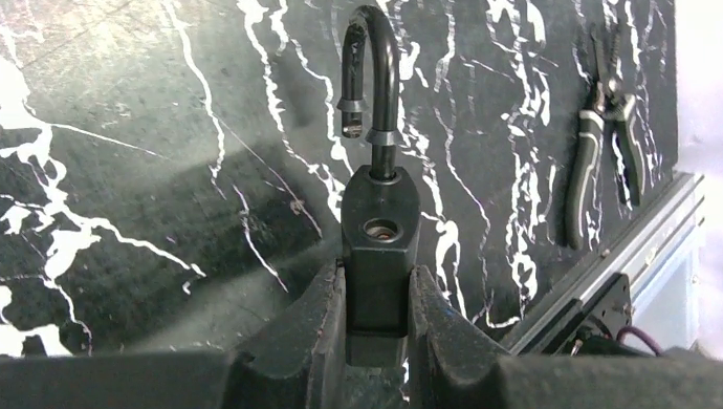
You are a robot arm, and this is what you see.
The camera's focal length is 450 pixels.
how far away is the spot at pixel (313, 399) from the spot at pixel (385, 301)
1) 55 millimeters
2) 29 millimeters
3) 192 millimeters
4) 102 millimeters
1
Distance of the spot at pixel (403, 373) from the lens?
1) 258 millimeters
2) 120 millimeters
1
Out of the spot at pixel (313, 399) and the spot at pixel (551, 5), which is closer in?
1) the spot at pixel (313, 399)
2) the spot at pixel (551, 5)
1
